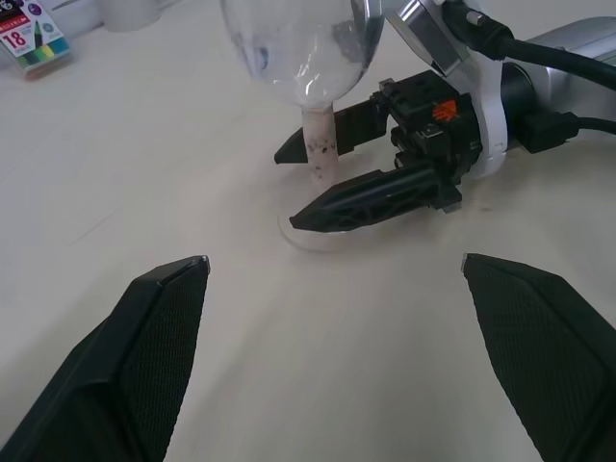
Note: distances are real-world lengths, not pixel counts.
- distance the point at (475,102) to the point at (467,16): 44 mm.
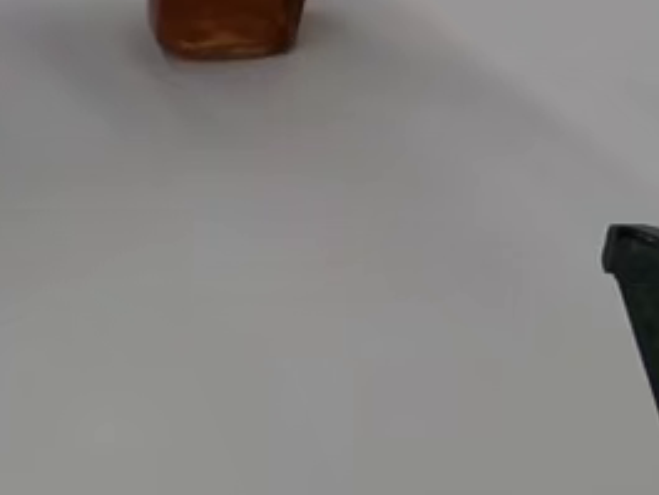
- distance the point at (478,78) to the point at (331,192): 85 mm.
